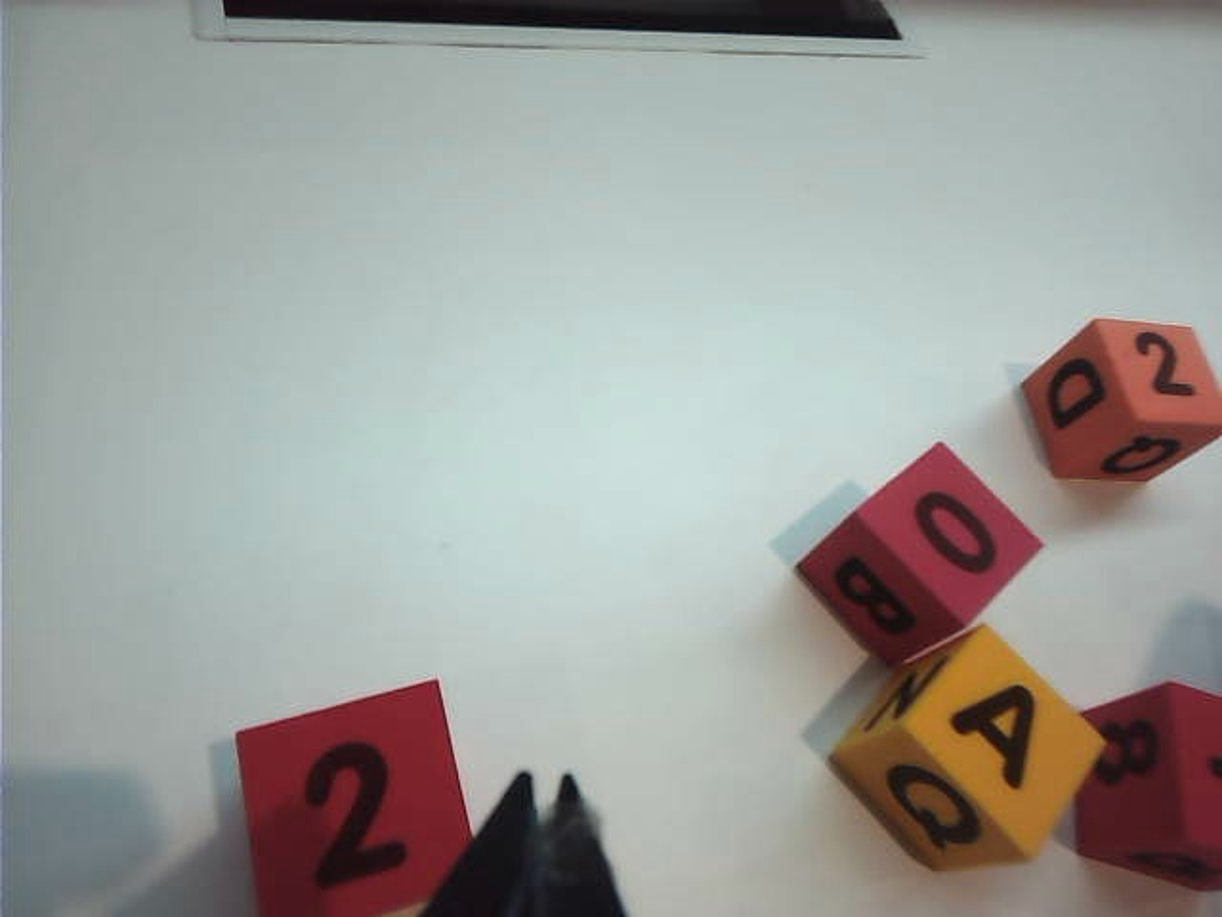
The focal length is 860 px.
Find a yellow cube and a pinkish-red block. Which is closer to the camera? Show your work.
Yellow cube: pixel (969, 755), depth ~ 25.8 cm
Pinkish-red block: pixel (919, 558), depth ~ 28.8 cm
Compare the depths: 25.8 < 28.8
Closer to the camera: yellow cube
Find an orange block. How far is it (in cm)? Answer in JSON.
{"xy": [1127, 400], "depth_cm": 34.9}
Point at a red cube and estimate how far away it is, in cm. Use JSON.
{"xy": [358, 830], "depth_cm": 21.1}
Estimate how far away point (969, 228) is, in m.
0.455
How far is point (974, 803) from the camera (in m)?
0.253
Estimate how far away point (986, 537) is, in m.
0.299
